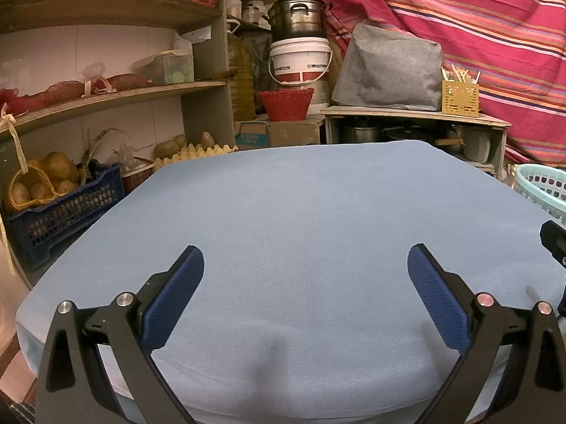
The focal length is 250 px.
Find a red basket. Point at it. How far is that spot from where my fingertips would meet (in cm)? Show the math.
Where the fingertips would meet: at (303, 243), depth ≈ 13.1 cm
Red basket: at (285, 104), depth ≈ 92.6 cm
Forward = object depth − fingertip depth = 92.6 − 13.1 = 79.5 cm
Right of the fingertips ≈ -7.2 cm
Down from the fingertips ≈ -32.0 cm
Distance = √(forward² + right² + down²) = √(79.5² + (-7.2)² + (-32.0)²) = 86.0 cm
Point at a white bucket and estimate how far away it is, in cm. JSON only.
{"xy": [298, 61], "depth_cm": 104.6}
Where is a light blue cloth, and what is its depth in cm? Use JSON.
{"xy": [305, 329], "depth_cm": 15.7}
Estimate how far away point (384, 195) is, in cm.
35.5
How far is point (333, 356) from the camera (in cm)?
13.4
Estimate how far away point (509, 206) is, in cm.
27.4
